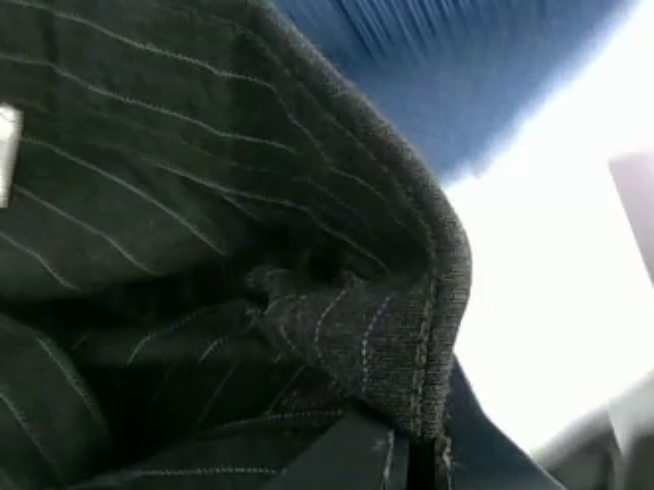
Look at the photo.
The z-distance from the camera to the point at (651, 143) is 77.1 cm.
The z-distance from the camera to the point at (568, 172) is 71.8 cm.
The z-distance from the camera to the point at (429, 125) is 38.0 cm.
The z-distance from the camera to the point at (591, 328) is 67.8 cm.
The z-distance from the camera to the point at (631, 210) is 80.6 cm.
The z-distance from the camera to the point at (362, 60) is 41.3 cm.
